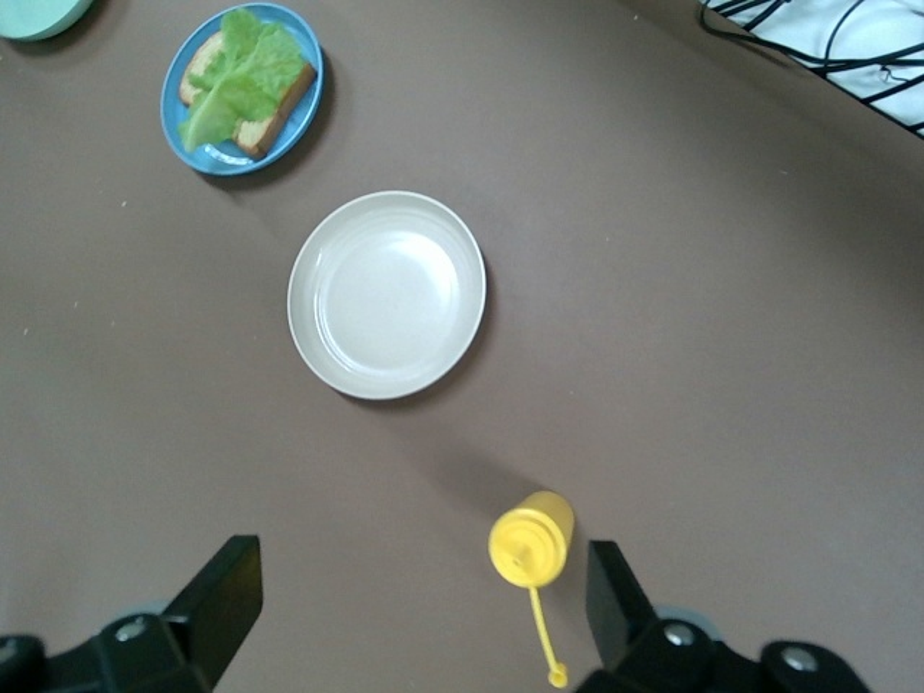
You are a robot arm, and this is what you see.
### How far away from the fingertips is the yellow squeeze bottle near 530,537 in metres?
0.190 metres

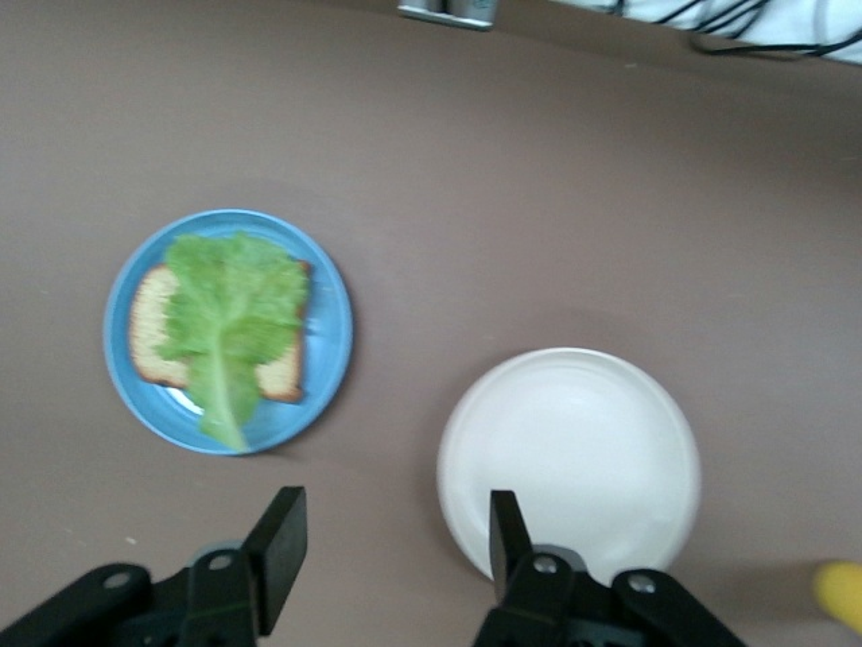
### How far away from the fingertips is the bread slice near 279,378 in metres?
0.279 metres

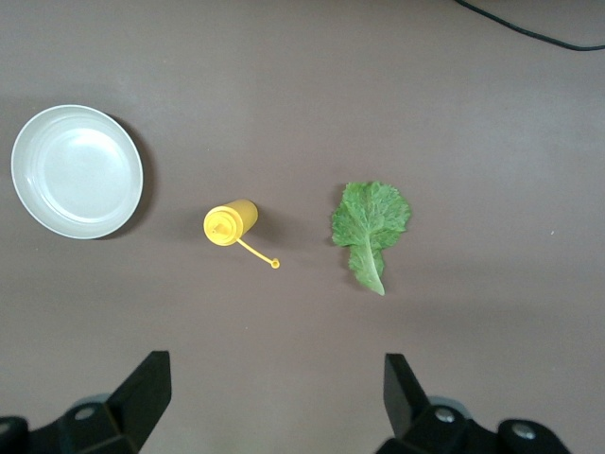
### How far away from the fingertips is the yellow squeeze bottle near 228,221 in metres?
0.280 metres

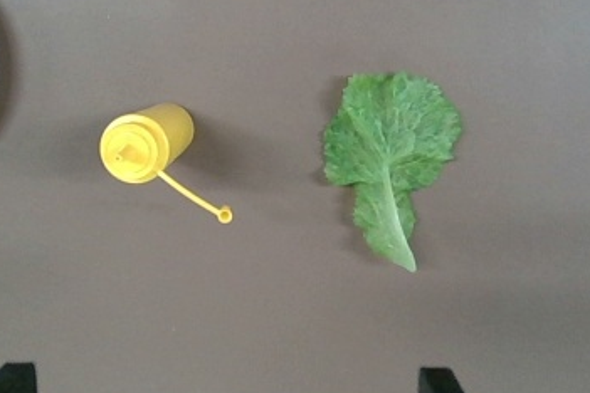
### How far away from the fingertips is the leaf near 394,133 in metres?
0.420 metres

